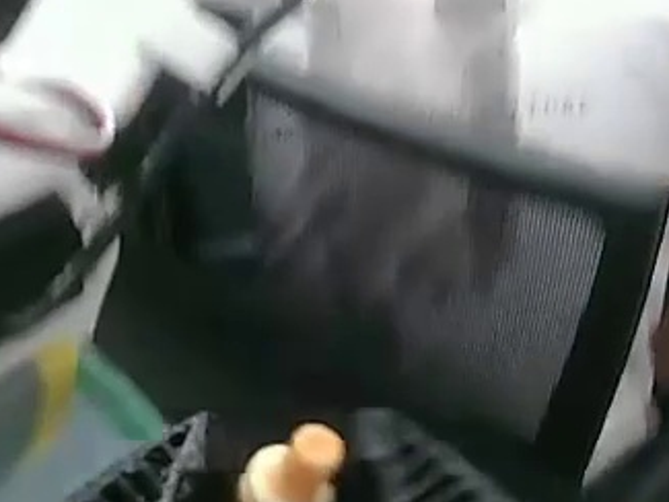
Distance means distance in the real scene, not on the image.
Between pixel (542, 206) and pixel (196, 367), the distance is 20.4 cm.
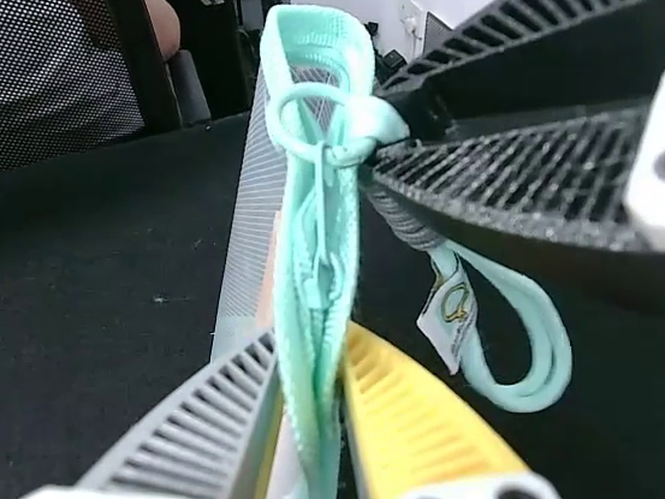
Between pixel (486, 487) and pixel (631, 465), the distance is 22.7 cm.
